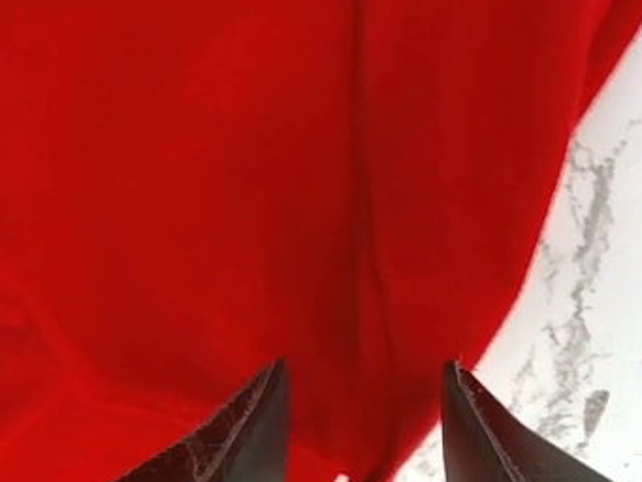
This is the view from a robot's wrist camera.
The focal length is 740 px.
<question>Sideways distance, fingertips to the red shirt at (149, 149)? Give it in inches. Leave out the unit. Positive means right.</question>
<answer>-1.7</answer>
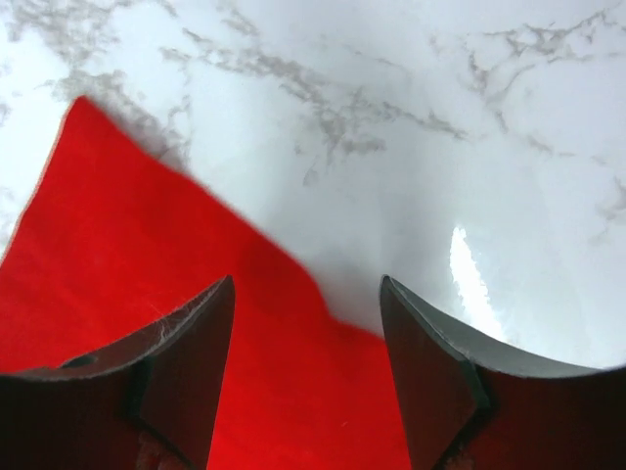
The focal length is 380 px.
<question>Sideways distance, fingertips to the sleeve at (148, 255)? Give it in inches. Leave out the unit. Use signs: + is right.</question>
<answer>-2.7</answer>
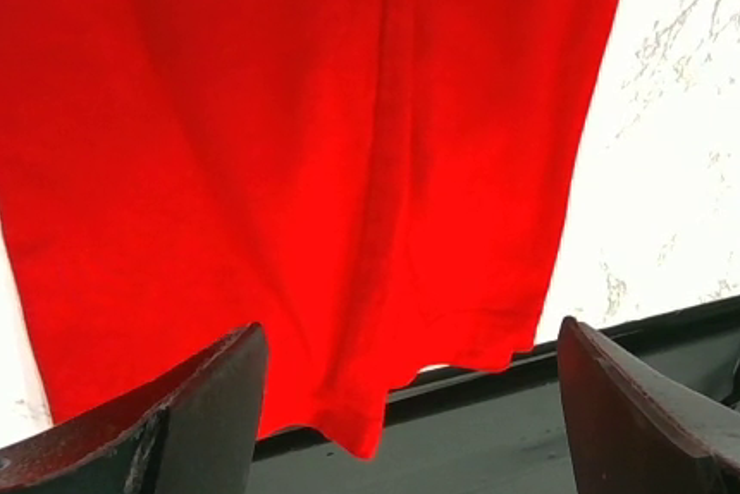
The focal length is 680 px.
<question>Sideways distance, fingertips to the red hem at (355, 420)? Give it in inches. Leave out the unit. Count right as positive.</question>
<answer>-0.9</answer>
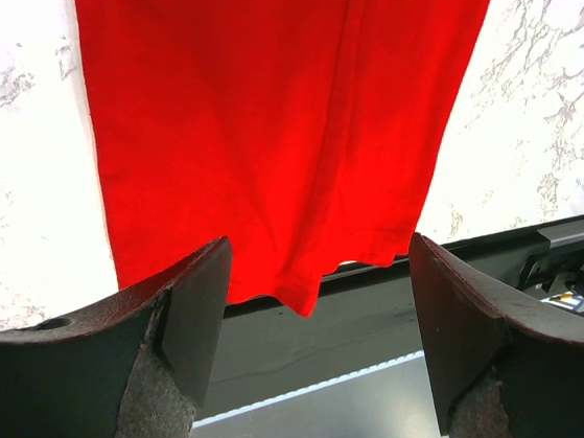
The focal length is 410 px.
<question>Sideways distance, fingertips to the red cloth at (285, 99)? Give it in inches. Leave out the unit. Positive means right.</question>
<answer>-0.7</answer>
